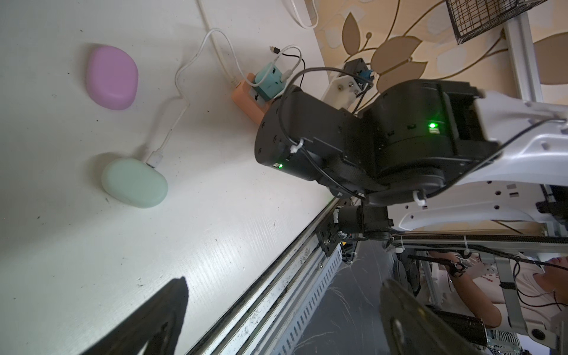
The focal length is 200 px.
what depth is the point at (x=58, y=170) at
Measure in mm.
181
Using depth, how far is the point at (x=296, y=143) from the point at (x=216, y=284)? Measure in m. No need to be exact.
0.21
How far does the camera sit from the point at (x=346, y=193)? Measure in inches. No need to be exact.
9
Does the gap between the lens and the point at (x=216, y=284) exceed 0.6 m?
No
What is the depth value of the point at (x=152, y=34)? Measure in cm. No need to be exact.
26
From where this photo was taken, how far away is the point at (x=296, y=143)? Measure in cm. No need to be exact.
17
